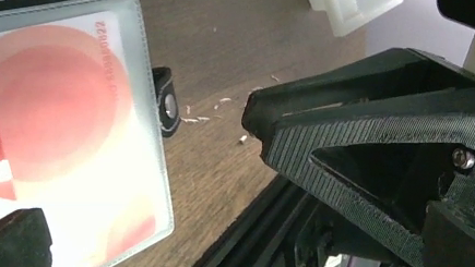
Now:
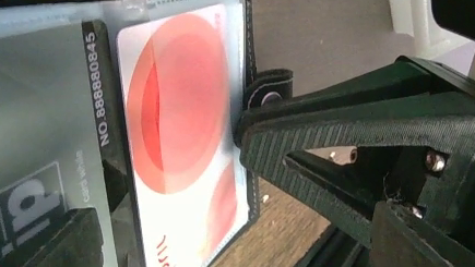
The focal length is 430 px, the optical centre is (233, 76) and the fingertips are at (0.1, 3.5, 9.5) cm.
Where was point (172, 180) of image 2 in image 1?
[28, 187]
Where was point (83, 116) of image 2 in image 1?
out of view
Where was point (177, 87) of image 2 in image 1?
[30, 99]
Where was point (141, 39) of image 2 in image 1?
out of view
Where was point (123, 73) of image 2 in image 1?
out of view
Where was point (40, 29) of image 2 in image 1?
out of view
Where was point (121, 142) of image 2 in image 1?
out of view
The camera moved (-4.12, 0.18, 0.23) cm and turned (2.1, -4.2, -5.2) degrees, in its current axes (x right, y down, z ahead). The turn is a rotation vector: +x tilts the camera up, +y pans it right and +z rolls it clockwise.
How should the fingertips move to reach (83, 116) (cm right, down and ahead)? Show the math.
Same point in image 1: out of view, so can't triangulate
Depth by eye ≈ 9.5 cm
Right of the camera = (x − centre x) × depth ÷ focal length = (83 − 233) × 9.5 ÷ 430 = -3.3 cm
Down from the camera = (y − centre y) × depth ÷ focal length = (116 − 76) × 9.5 ÷ 430 = 0.9 cm
Offset = (right, down, depth) − fingertips = (-3.3, 0.9, 9.5) − (0.1, 3.5, 9.5) = (-3.4, -2.6, 0.0) cm
Between the fingers? no
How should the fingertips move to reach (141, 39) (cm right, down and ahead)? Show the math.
Same point in image 1: out of view, so can't triangulate
Depth by eye ≈ 11.1 cm
Right of the camera = (x − centre x) × depth ÷ focal length = (141 − 233) × 11.1 ÷ 430 = -2.4 cm
Down from the camera = (y − centre y) × depth ÷ focal length = (39 − 76) × 11.1 ÷ 430 = -1.0 cm
Offset = (right, down, depth) − fingertips = (-2.4, -1.0, 11.1) − (0.1, 3.5, 9.5) = (-2.5, -4.5, 1.6) cm
Between the fingers? no
